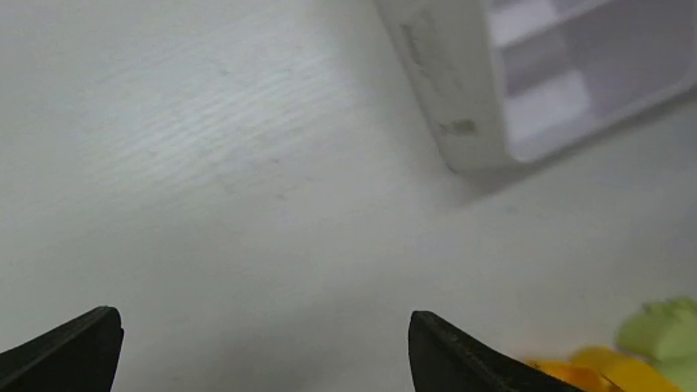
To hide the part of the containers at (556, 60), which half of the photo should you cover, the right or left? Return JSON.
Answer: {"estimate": "right"}
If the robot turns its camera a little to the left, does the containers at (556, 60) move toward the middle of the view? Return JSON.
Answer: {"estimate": "no"}
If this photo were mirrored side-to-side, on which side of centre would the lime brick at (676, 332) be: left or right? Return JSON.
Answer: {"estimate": "left"}
